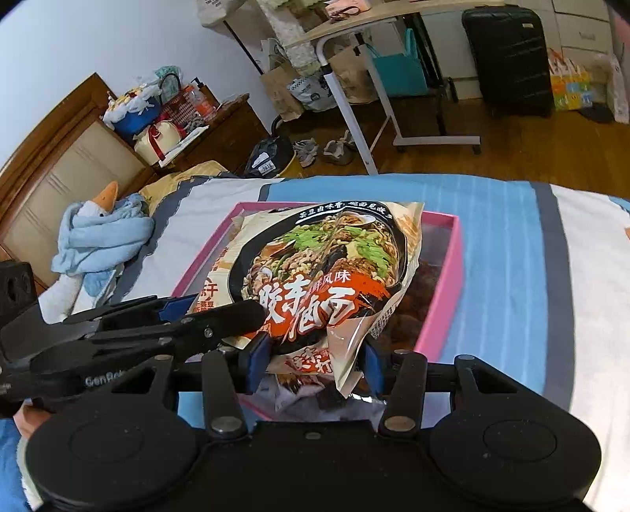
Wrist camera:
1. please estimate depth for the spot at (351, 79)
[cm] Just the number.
114.7
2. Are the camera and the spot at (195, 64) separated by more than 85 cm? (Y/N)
Y
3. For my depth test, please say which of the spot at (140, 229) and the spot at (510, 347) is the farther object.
spot at (140, 229)
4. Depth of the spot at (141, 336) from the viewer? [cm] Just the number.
11.7
